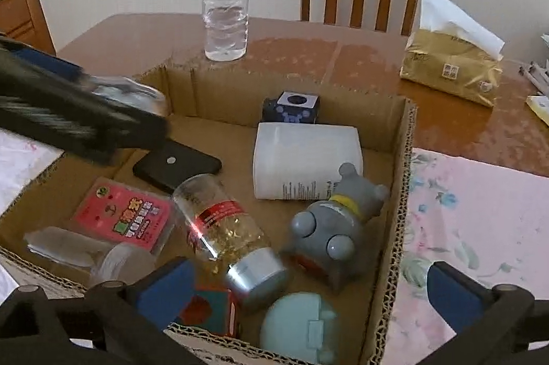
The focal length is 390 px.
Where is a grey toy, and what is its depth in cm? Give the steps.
Pixel: (326, 234)
Edge pixels: (306, 270), (383, 185)
Apparent size = sqrt((383 - 306)^2 + (270 - 185)^2) = 115 px
Physical size: about 7.4 cm
Distance = focal length * physical size / apparent size = 390 * 7.4 / 115 = 25.1 cm
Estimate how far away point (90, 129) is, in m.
0.113
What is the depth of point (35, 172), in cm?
32.9
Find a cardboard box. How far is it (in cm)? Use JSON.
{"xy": [212, 103], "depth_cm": 37.4}
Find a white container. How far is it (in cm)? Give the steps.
Pixel: (297, 160)
Edge pixels: (253, 160), (362, 162)
Apparent size = sqrt((362 - 253)^2 + (162 - 160)^2) = 109 px
Physical size: about 8.1 cm
Distance = focal length * physical size / apparent size = 390 * 8.1 / 109 = 29.0 cm
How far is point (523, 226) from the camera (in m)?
0.313
